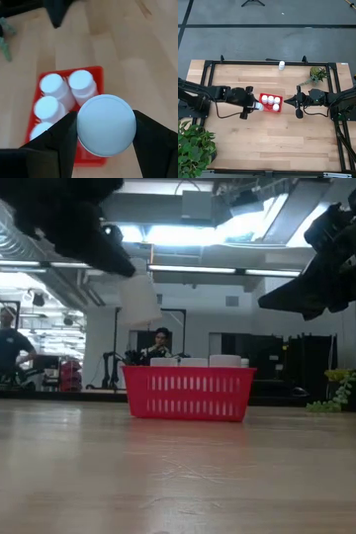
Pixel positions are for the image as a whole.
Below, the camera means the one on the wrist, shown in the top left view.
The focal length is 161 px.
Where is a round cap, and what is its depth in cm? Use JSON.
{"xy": [106, 124], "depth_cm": 9.0}
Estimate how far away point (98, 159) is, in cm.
20.5
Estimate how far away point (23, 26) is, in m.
0.48
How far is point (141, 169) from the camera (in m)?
0.09
